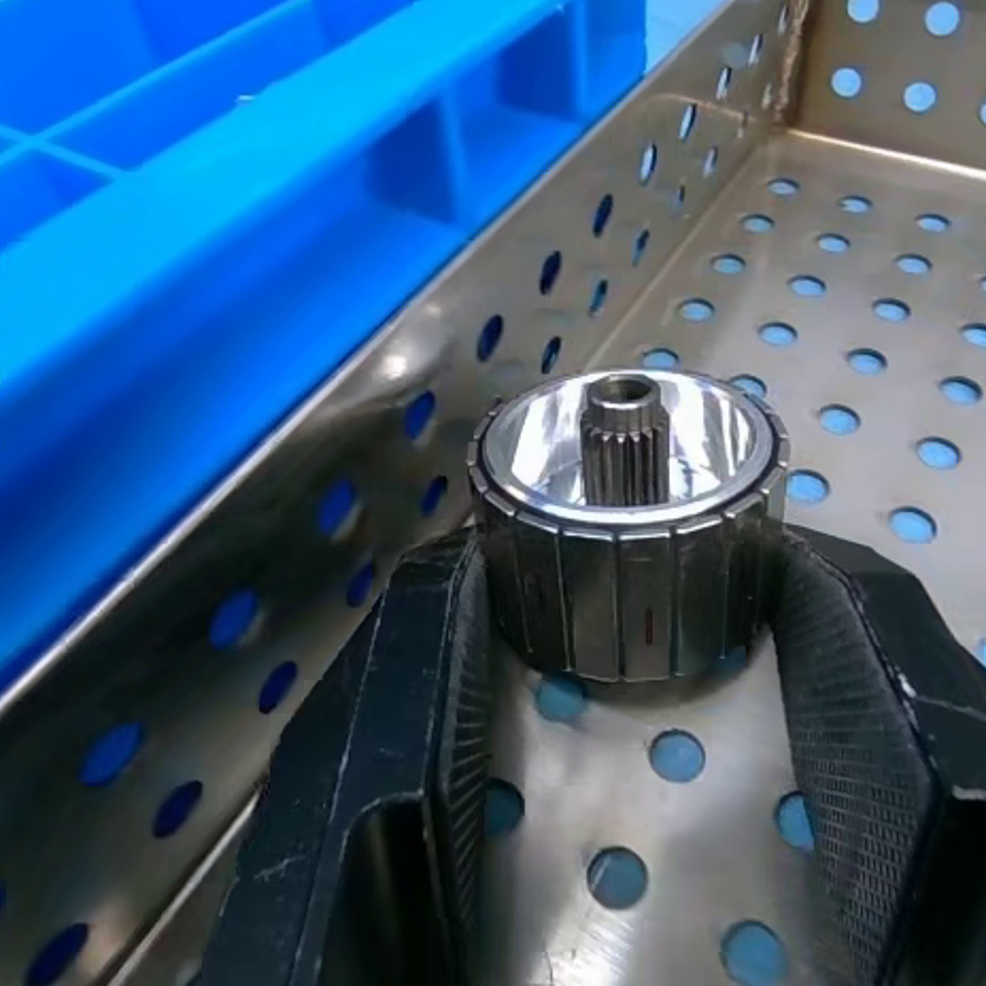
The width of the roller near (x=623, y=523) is 3.1 centimeters.
